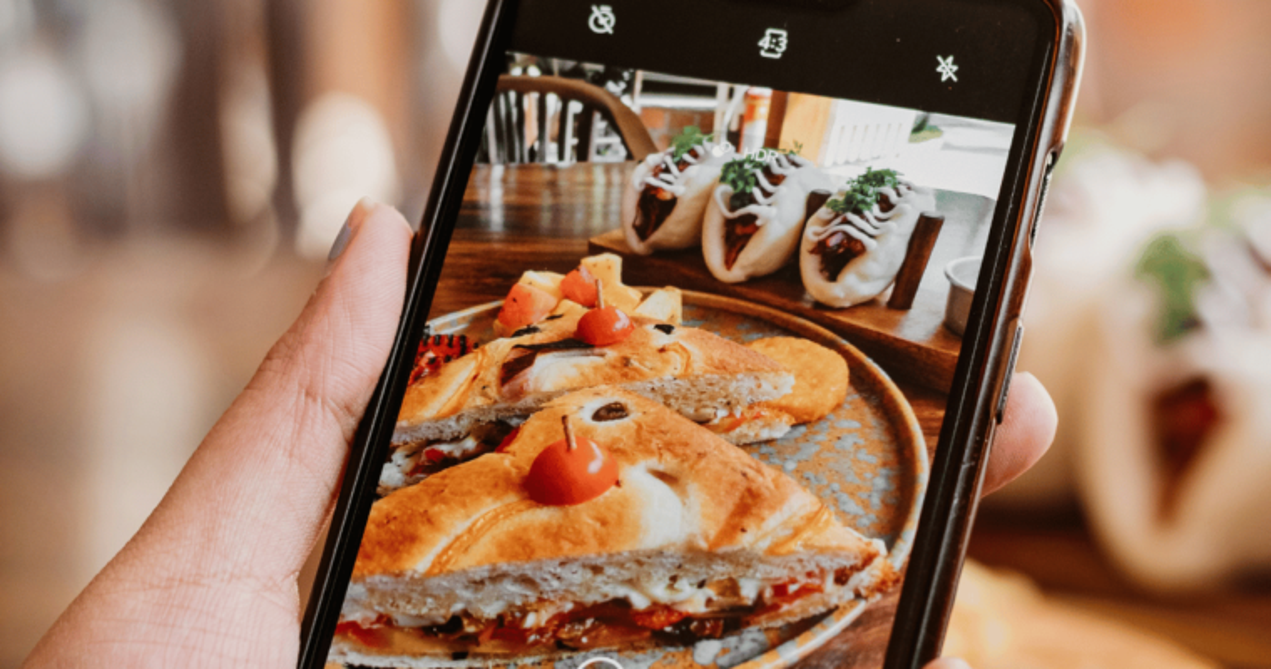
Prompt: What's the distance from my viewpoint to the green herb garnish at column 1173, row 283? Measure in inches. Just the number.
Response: 10.0

